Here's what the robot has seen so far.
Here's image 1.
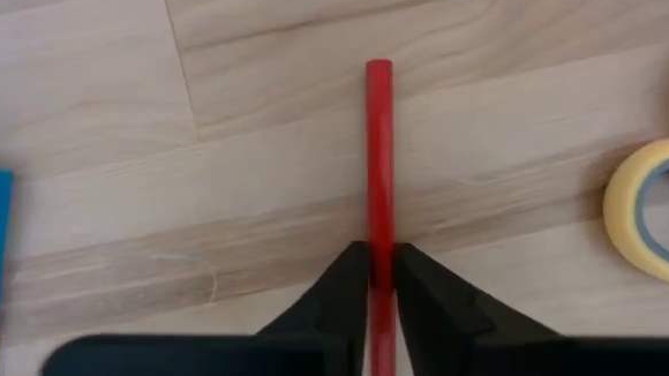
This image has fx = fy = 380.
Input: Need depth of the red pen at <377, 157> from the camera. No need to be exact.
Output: 10 cm, roughly.
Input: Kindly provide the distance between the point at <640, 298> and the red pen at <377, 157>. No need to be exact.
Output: roughly 9 cm
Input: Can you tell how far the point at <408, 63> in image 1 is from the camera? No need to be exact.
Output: The camera is 10 cm from the point at <408, 63> in image 1.
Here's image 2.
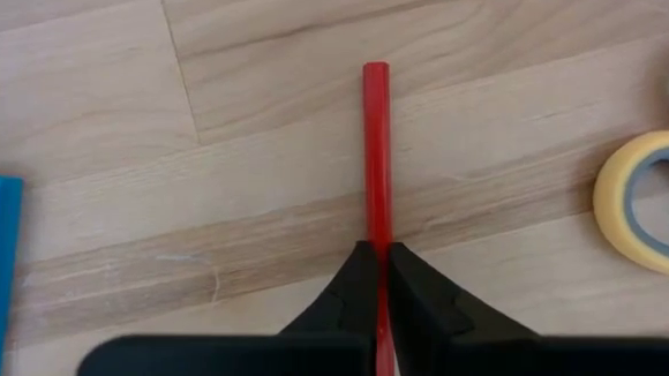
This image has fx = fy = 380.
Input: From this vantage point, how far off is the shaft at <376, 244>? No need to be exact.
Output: Around 10 cm.
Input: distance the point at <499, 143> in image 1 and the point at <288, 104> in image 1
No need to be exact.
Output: I'd say 6 cm.
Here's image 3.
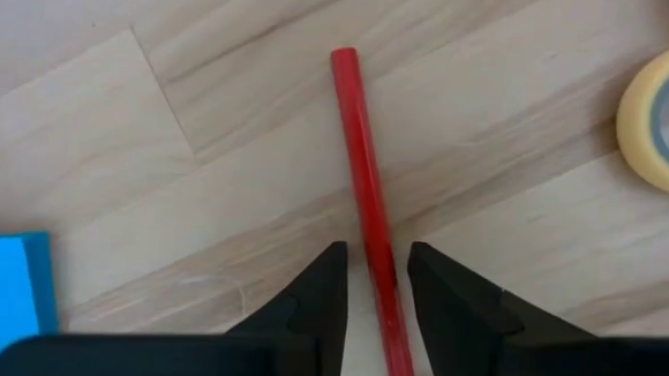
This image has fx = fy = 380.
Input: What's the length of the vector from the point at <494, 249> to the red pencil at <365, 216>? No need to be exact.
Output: I get 3 cm.
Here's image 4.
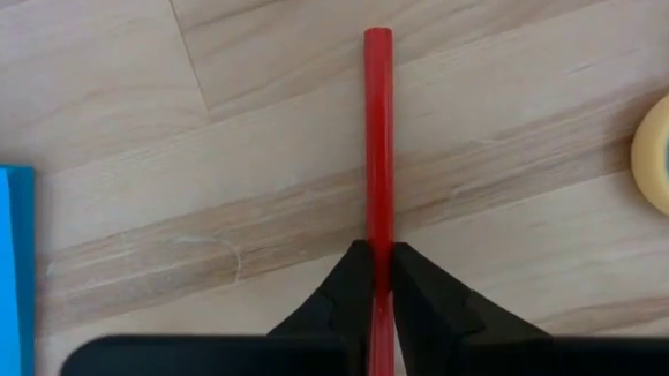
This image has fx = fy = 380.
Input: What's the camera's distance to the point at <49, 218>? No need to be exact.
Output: Somewhere near 10 cm.
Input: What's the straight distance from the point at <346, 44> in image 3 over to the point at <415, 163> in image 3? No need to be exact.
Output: About 3 cm, straight-line.
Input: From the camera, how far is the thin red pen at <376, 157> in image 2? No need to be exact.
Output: I'd say 10 cm.
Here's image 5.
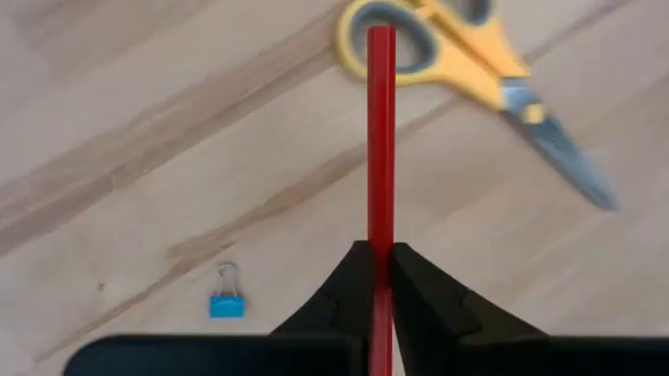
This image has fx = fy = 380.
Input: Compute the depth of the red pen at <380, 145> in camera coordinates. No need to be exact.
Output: Its depth is about 9 cm.
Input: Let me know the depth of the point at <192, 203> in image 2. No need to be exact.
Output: 11 cm or so.
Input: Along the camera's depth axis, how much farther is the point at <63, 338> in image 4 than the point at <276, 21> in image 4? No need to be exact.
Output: 2 cm.
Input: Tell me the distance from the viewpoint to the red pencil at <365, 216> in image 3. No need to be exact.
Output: Looks like 10 cm.
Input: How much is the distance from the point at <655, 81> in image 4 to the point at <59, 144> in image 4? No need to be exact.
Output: ~15 cm
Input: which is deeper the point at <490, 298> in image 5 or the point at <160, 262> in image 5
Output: The point at <490, 298> in image 5 is deeper.
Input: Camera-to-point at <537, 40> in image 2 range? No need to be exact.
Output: It's roughly 10 cm from the lens.
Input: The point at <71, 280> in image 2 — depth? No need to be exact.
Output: Approximately 11 cm.
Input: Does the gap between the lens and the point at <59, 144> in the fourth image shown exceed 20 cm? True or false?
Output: False.
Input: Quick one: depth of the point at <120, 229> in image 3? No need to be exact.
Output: Approximately 11 cm.
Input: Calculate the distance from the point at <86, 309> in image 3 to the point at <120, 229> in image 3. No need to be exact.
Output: Just about 3 cm.
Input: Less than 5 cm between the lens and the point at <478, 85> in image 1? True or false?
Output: False.
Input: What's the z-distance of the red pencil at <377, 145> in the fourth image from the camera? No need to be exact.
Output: Somewhere near 9 cm.
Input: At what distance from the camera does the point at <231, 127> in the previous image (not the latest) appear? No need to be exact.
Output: Around 9 cm.
